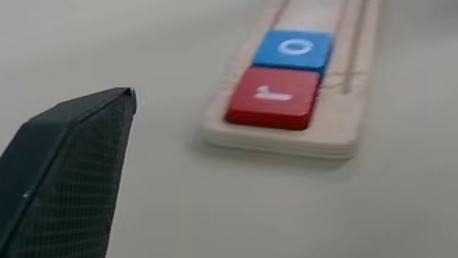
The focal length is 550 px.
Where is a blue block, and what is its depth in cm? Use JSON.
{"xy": [303, 52], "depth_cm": 22.4}
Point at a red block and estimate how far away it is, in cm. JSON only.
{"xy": [272, 97], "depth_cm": 19.9}
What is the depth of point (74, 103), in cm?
8.4
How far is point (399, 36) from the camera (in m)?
0.254
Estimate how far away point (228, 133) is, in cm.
19.2
